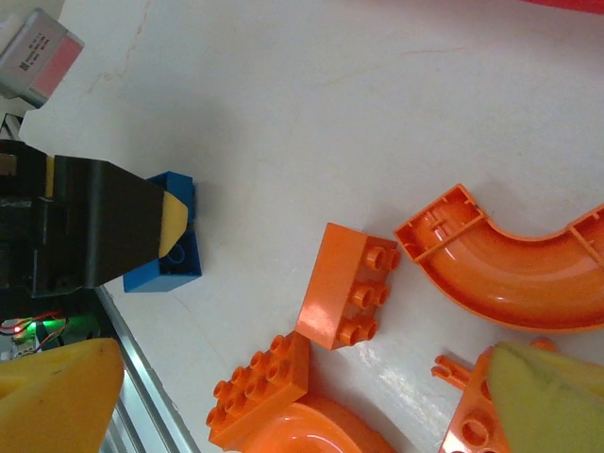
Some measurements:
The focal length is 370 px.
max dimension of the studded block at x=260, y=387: 6.4 centimetres
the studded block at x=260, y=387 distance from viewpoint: 17.0 centimetres
